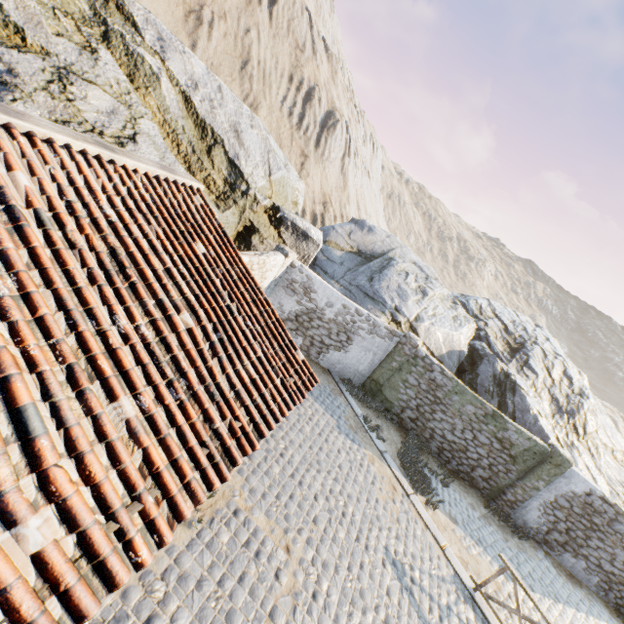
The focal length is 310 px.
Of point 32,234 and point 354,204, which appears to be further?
point 354,204

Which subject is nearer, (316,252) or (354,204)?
(316,252)

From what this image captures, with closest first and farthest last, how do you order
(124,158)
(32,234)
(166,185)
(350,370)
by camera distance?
(32,234)
(124,158)
(166,185)
(350,370)

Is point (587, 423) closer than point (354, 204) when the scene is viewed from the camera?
Yes

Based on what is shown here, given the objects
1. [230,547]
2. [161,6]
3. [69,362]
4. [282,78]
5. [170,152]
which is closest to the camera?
[69,362]

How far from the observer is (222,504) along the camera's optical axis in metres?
6.01

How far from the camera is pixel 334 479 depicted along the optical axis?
324 inches

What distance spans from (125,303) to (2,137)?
1.94 m

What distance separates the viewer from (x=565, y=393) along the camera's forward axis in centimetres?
1806

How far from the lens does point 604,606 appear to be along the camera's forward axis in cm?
1059

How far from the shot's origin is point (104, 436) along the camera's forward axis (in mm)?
2385

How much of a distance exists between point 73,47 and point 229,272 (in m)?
8.92

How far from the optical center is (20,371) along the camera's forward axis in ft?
7.12

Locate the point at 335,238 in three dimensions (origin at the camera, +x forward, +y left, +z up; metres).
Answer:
(16.53, -1.27, 3.90)

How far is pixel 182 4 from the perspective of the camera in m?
27.0

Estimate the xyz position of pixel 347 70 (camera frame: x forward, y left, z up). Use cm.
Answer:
(6053, -690, 4682)

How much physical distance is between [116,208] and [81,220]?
62cm

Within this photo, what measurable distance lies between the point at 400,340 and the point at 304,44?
43.6 meters

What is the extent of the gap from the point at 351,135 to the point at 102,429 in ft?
152

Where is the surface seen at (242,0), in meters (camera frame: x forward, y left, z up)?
(32.62, 7.29, 32.57)

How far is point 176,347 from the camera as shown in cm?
337

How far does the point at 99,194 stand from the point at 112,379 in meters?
2.35

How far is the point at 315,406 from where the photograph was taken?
1045 centimetres
